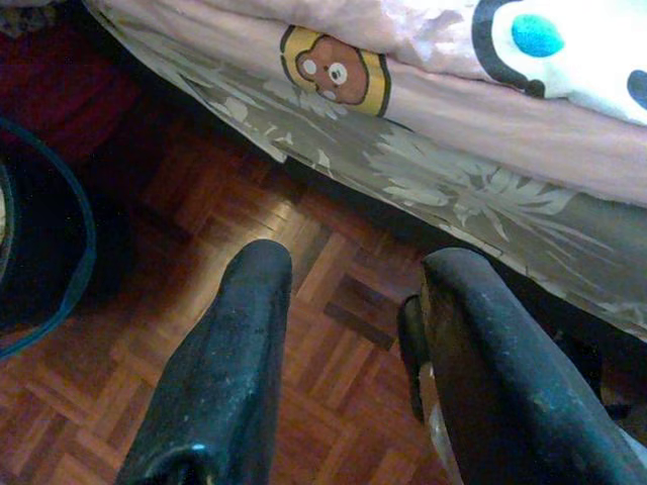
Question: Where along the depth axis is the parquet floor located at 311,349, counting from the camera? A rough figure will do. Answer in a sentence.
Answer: Judging by eye, the parquet floor located at 311,349 is 27 inches from the camera.

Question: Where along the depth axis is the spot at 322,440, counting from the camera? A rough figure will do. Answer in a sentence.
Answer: Judging by eye, the spot at 322,440 is 26 inches from the camera.

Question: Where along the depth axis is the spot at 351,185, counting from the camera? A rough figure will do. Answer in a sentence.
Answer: Judging by eye, the spot at 351,185 is 18 inches from the camera.

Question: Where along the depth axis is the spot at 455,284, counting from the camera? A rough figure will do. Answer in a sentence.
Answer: Judging by eye, the spot at 455,284 is 3 inches from the camera.

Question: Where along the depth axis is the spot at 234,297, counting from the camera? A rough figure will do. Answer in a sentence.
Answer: Judging by eye, the spot at 234,297 is 3 inches from the camera.

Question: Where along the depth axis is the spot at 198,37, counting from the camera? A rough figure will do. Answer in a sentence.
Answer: Judging by eye, the spot at 198,37 is 13 inches from the camera.

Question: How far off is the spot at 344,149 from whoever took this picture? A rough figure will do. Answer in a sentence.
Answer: In this image, the depth of the spot at 344,149 is roughly 16 inches.

